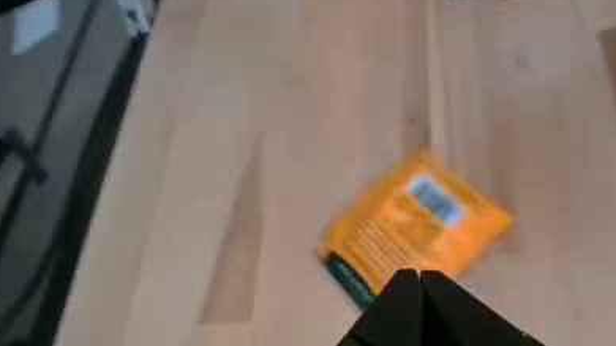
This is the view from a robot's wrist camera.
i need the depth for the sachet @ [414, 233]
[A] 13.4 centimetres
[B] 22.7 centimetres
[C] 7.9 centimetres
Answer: [B]
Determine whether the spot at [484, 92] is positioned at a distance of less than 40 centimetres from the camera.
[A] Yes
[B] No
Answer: [A]
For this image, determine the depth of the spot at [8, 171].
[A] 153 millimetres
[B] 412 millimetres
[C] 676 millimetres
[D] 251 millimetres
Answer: [B]
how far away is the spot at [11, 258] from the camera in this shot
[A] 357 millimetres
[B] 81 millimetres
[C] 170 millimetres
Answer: [A]
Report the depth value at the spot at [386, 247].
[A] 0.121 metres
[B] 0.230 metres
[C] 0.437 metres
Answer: [B]
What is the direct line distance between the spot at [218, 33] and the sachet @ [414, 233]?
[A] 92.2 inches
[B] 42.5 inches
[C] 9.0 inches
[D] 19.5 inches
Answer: [C]
